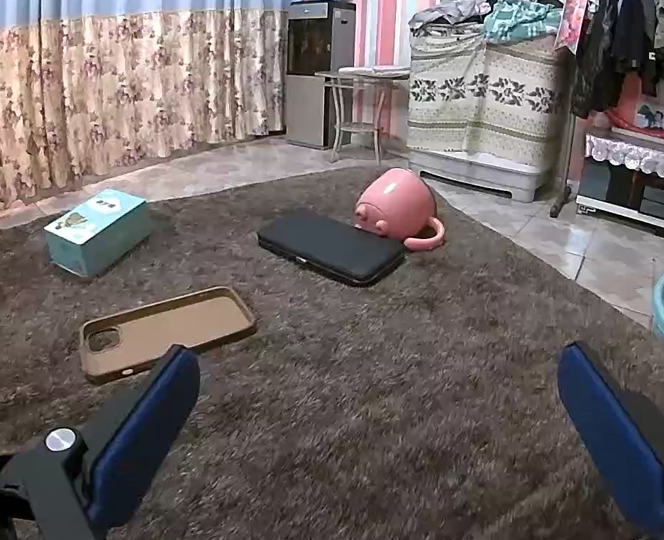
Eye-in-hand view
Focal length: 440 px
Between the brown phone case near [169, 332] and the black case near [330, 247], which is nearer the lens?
The brown phone case.
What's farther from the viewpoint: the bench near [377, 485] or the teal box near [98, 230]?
The teal box.
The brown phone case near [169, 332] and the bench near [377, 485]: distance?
Approximately 215 millimetres.
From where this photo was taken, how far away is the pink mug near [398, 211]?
Approximately 466 millimetres.
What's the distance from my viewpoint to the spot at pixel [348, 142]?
Approximately 2931 millimetres.
